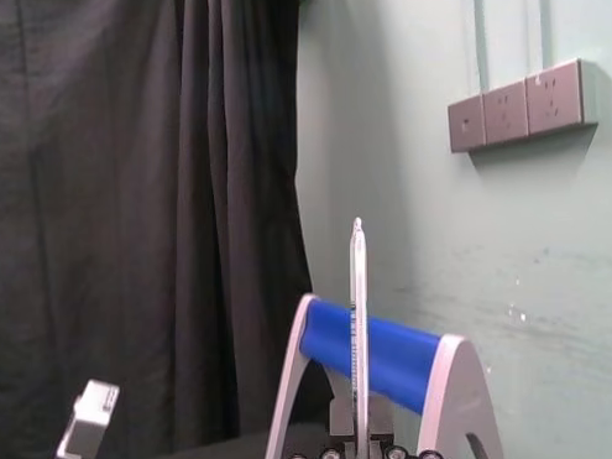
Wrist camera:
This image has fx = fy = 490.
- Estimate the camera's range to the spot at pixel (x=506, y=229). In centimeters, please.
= 79.6
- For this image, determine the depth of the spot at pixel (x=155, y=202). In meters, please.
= 1.217
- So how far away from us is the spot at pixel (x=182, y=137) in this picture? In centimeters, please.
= 113.8
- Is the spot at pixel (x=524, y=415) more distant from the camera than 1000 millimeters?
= no
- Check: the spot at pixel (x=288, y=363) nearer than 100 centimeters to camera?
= yes
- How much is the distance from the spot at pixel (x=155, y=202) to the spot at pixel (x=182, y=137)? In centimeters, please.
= 18.5
